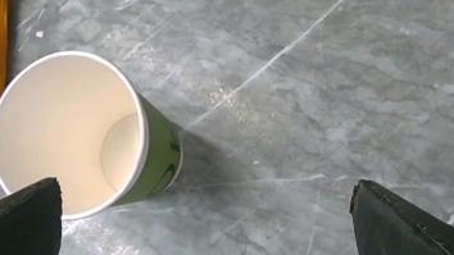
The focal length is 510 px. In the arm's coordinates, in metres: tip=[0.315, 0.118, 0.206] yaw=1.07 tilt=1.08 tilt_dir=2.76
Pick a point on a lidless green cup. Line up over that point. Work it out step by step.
Lidless green cup: pixel (75, 122)
Spot straight below the gripper: (287, 211)
Error right in the picture ≈ -0.129 m
Error up in the picture ≈ 0.056 m
Picture right, in the arm's axes = (cos(yaw), sin(yaw)) = (cos(1.07), sin(1.07)) = (0.480, 0.877)
Picture up, in the arm's axes = (-sin(yaw), cos(yaw)) = (-0.877, 0.480)
Move = error right · picture right + error up · picture up = -0.129 · (0.480, 0.877) + 0.056 · (-0.877, 0.480) = (-0.111, -0.086) m
Goal = tip + move = (0.315, 0.118) + (-0.111, -0.086) = (0.204, 0.032) m
Length of the move = √((-0.111)² + (-0.086)²) = 0.140 m
Already lined up (within 0.02 m)? 0.140 ≥ 0.02, so no
